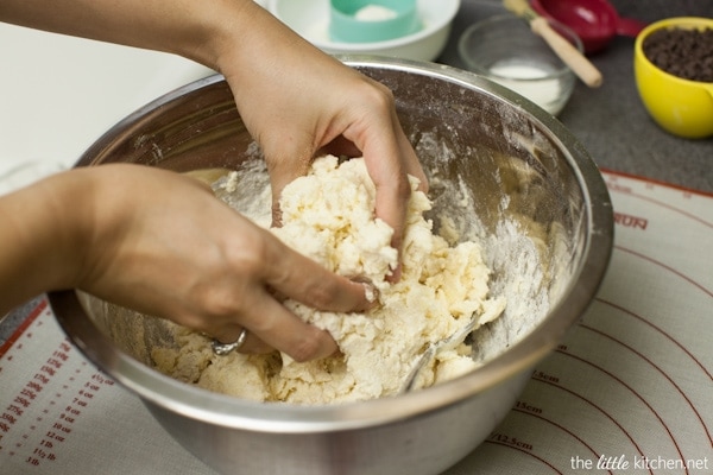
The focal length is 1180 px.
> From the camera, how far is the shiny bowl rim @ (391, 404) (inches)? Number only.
21.0
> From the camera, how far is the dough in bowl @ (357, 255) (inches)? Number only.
25.1
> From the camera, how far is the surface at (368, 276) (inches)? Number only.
25.3
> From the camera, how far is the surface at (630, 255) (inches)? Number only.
29.8
